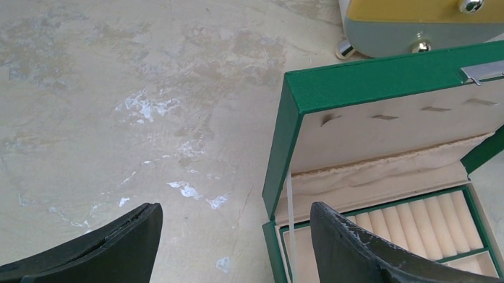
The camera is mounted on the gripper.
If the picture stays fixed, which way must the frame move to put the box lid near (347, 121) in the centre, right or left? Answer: Right.
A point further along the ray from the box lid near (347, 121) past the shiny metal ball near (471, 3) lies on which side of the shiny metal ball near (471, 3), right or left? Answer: Right.
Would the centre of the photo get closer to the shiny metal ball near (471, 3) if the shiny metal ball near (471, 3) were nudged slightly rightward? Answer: No.
